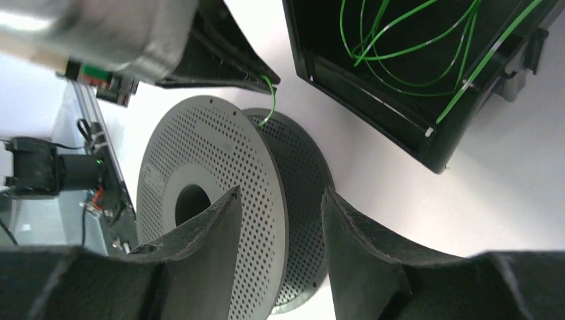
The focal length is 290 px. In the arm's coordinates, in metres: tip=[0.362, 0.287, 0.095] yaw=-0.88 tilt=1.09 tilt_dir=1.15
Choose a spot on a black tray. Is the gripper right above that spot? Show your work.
Black tray: pixel (403, 116)
Spot straight below the gripper: (354, 185)
Offset right in the picture ~ 0.049 m
Offset up in the picture ~ 0.040 m
Picture right, in the arm's axes = (cos(yaw), sin(yaw)) = (cos(-0.88), sin(-0.88)) = (0.637, -0.771)
Picture up, in the arm's axes = (-sin(yaw), cos(yaw)) = (0.771, 0.637)
Move = offset right * picture right + offset up * picture up = 0.049 * (0.637, -0.771) + 0.040 * (0.771, 0.637) = (0.062, -0.012) m
Target = tip + move = (0.362, 0.287) + (0.062, -0.012) = (0.424, 0.275) m
Length of the move = sqrt(0.062**2 + (-0.012)**2) = 0.063 m
Lined up (within 0.02 m)? 0.063 >= 0.02, so no
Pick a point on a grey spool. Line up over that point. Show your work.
Grey spool: pixel (299, 157)
Spot straight below the gripper: (354, 185)
Offset right in the picture ~ -0.048 m
Offset up in the picture ~ 0.022 m
Picture right, in the arm's axes = (cos(yaw), sin(yaw)) = (cos(-0.88), sin(-0.88)) = (0.637, -0.771)
Picture up, in the arm's axes = (-sin(yaw), cos(yaw)) = (0.771, 0.637)
Move = offset right * picture right + offset up * picture up = -0.048 * (0.637, -0.771) + 0.022 * (0.771, 0.637) = (-0.014, 0.051) m
Target = tip + move = (0.362, 0.287) + (-0.014, 0.051) = (0.348, 0.338) m
Length of the move = sqrt((-0.014)**2 + 0.051**2) = 0.053 m
Lined up to begin with (within 0.02 m)? 0.053 >= 0.02, so no
